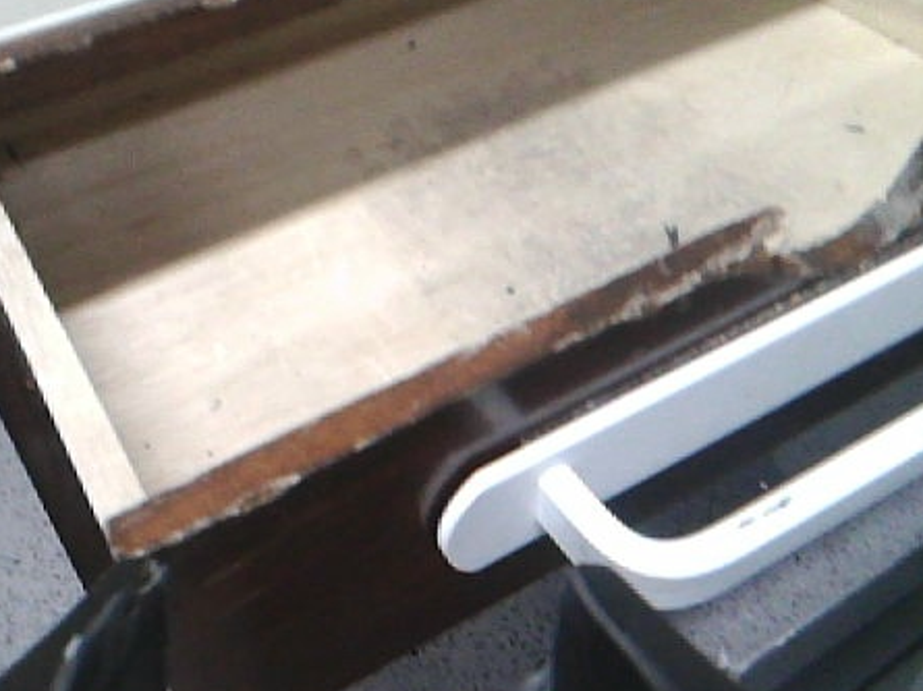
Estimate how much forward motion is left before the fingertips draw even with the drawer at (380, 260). Approximately 20 cm.
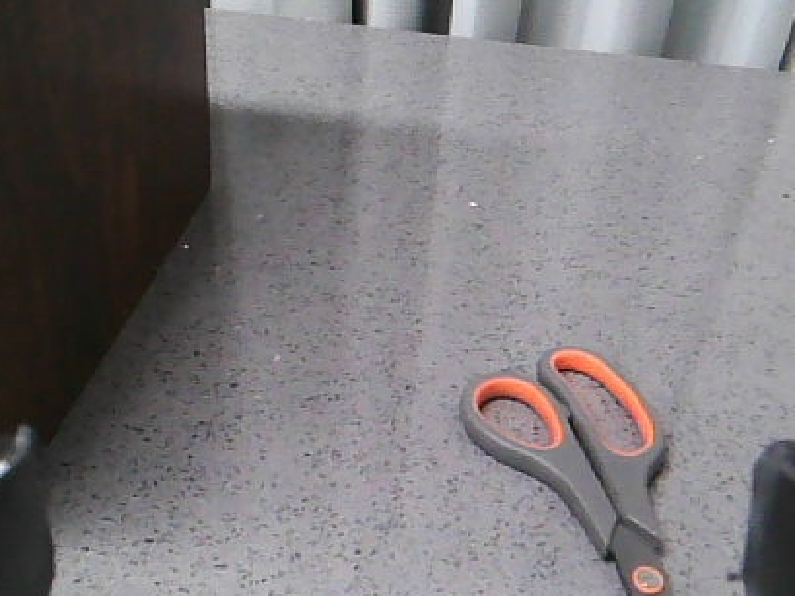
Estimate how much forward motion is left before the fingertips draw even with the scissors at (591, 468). Approximately 21 cm.
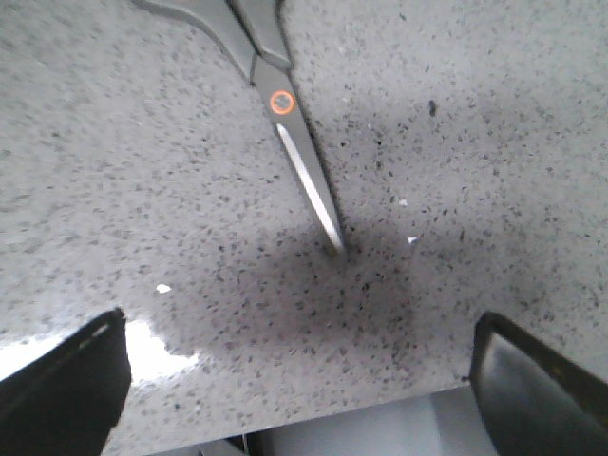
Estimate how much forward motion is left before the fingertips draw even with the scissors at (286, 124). Approximately 11 cm.
